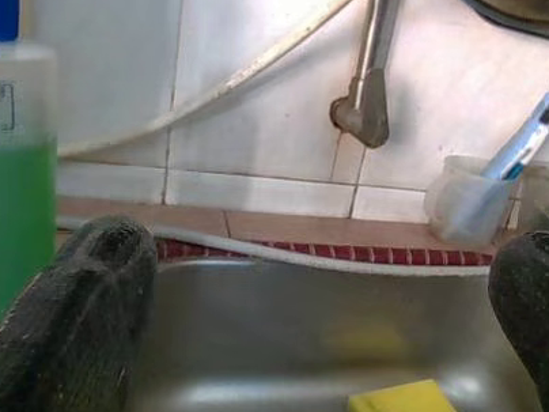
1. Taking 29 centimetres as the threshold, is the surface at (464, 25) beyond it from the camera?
yes
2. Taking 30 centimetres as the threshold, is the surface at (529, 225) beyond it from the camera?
yes
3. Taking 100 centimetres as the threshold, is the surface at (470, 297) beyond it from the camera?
no
